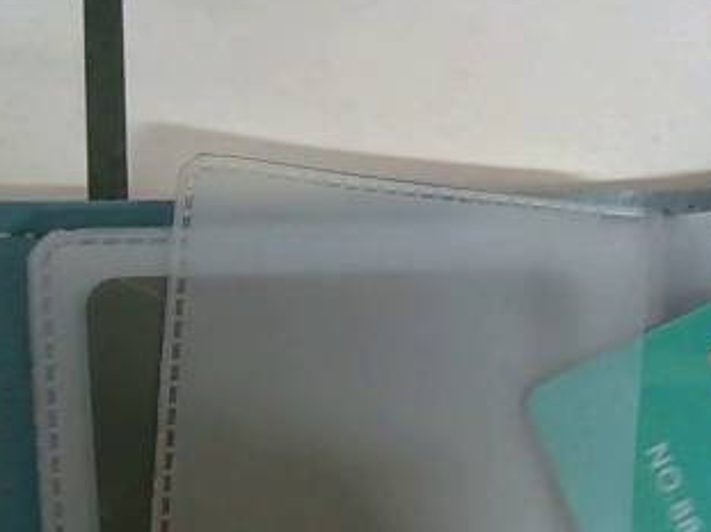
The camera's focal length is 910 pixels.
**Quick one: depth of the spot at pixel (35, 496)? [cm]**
8.6 cm.

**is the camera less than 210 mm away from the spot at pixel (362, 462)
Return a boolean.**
True

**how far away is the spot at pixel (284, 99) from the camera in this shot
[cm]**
10.6 cm.

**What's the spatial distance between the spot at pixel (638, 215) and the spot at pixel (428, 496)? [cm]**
4.2 cm.

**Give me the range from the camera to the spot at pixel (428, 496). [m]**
0.092 m.

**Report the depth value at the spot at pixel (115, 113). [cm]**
10.1 cm.

